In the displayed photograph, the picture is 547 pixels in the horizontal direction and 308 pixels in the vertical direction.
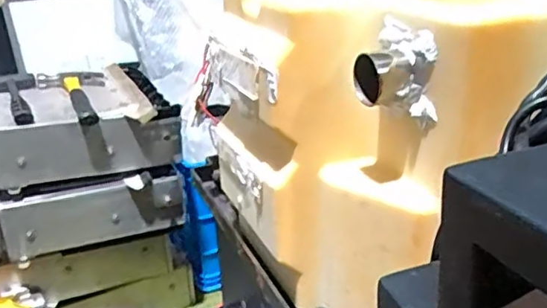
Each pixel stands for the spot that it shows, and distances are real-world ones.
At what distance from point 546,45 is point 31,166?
28.31 inches

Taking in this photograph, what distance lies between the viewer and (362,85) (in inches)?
13.85

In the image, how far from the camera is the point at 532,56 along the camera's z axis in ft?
0.933

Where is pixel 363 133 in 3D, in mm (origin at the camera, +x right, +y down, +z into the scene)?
(59, -13, 389)

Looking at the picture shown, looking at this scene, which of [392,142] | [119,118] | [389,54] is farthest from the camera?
[119,118]

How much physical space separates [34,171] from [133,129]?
0.476ft

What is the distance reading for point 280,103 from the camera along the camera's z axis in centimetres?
37.1

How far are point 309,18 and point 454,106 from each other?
0.101 meters

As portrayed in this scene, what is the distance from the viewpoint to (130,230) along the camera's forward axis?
2.911 ft

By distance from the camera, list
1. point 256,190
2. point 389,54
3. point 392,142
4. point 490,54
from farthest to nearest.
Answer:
point 256,190
point 392,142
point 389,54
point 490,54

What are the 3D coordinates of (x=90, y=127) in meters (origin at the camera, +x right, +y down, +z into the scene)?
(-0.255, -0.037, 0.832)

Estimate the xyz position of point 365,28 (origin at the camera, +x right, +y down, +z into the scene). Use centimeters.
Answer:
(5.6, -7.6, 36.3)

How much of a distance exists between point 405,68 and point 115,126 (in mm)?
589

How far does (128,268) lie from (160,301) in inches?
4.66

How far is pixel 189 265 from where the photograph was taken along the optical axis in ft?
3.444

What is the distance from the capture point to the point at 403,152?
380 millimetres

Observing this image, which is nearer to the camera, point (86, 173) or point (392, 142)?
point (392, 142)

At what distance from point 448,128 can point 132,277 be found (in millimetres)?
738

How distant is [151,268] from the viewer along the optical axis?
0.986 m

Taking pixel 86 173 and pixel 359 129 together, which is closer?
pixel 359 129

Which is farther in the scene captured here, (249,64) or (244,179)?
(244,179)

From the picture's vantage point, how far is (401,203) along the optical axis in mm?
354

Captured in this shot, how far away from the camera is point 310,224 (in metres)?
0.410
